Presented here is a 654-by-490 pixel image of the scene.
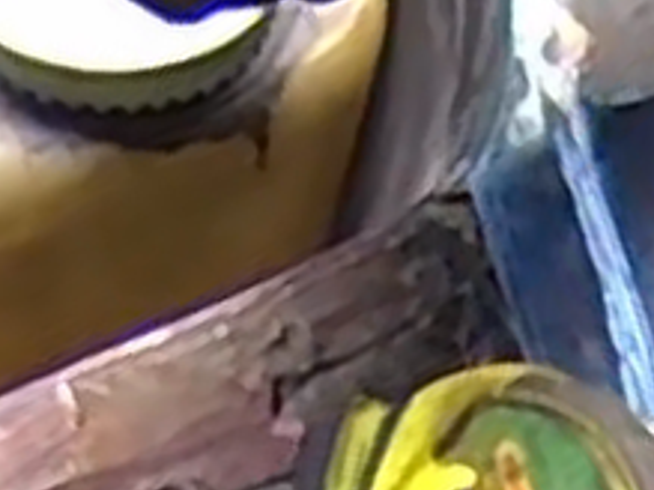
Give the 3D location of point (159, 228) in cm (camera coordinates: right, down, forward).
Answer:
(-3.4, -0.3, 41.9)

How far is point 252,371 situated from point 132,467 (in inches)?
1.11

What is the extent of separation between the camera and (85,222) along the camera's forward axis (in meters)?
0.406

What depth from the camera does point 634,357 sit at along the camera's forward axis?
1.152ft

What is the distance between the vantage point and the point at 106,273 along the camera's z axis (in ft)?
1.377

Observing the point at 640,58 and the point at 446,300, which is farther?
the point at 640,58

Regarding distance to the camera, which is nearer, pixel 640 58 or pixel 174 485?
pixel 174 485

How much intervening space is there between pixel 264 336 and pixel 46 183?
0.058 metres

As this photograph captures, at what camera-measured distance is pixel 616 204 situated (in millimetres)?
365

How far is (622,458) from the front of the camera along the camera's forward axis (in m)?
0.294

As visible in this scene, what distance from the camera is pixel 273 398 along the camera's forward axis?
365 millimetres

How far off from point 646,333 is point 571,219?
0.034 metres

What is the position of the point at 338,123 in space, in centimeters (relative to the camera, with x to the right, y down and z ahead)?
(0.3, -2.5, 42.7)

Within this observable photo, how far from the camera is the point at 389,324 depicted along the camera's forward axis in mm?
372

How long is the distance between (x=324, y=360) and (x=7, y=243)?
0.072 meters

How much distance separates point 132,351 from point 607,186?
0.092m

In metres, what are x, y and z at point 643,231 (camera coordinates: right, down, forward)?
(0.056, -0.002, 0.360)

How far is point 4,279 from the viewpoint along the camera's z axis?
40.4 centimetres

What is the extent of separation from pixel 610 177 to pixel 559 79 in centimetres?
4.1

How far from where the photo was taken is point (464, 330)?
1.217ft
